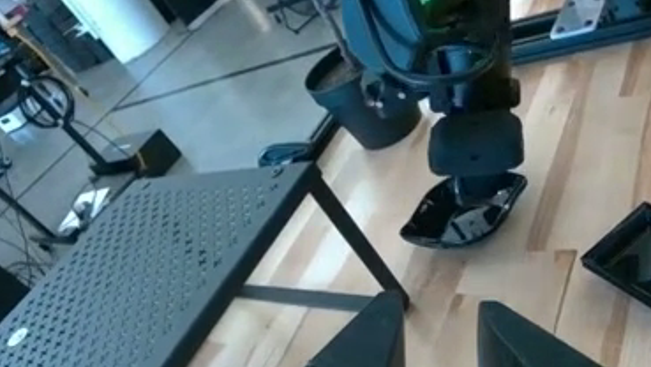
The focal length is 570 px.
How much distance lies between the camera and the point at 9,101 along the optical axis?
3098 mm

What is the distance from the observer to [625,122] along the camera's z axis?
472 millimetres

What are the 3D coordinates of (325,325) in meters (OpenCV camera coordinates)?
(0.001, 0.123, 0.489)

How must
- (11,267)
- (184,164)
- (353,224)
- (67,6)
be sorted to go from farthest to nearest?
(67,6), (184,164), (11,267), (353,224)

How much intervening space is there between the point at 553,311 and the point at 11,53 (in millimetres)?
3173

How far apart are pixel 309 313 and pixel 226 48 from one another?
4.530 metres

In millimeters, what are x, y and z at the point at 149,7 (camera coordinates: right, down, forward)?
(-1588, -1593, 5544)

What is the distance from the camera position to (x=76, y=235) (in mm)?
3154

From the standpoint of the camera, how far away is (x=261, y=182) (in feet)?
1.300

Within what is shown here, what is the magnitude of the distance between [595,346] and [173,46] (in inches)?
216.48

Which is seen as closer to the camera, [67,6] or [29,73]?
[29,73]

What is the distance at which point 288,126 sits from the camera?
9.998ft

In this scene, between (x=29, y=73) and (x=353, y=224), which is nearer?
(x=353, y=224)

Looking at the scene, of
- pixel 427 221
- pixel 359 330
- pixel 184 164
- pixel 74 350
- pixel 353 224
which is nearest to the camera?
pixel 359 330

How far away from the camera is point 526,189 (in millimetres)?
477

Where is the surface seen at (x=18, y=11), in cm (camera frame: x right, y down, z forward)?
(-248.7, -139.4, 506.1)

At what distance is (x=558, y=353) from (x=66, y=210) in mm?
3750

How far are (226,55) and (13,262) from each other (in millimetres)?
2257

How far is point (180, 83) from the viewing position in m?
4.744

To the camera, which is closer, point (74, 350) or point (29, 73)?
point (74, 350)

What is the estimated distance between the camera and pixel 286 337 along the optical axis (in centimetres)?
50.5

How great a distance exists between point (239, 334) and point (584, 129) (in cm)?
37.1

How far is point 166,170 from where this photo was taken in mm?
3446
